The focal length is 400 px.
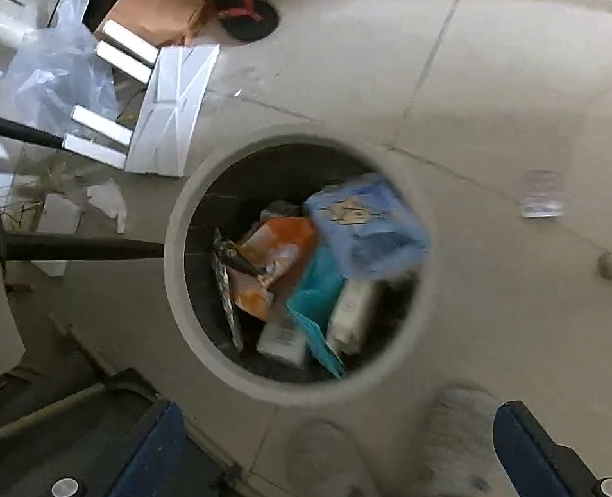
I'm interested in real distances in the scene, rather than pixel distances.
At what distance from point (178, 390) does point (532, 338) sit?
0.601 m

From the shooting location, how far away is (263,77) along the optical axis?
25.37 inches

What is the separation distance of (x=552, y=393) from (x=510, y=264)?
0.213 meters

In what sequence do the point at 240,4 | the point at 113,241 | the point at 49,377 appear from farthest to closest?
the point at 240,4 > the point at 49,377 > the point at 113,241

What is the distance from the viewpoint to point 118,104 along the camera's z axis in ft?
2.235

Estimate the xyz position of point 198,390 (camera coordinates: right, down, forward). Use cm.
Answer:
(-19.2, 24.3, 64.5)

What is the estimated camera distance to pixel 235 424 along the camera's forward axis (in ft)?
2.042

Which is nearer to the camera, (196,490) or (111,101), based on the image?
(196,490)

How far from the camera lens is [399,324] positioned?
32.7cm

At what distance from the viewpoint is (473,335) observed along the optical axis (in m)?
0.531

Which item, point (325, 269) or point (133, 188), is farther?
point (133, 188)

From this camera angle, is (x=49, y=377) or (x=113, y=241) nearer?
(x=113, y=241)

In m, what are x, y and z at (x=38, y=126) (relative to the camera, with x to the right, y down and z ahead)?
(-0.509, -0.245, 0.602)

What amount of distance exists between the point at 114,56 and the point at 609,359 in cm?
96.1

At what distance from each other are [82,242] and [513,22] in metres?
0.729

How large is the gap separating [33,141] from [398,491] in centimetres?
86.4

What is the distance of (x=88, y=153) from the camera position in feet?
1.932

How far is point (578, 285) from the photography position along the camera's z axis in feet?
1.608

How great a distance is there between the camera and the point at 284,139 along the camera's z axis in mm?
348

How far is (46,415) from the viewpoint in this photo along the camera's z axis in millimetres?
468

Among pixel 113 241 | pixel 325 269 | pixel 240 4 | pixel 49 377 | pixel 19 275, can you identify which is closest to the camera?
pixel 325 269

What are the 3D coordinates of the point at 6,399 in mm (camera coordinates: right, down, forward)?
(-463, 208, 440)

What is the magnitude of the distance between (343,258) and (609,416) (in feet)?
1.795
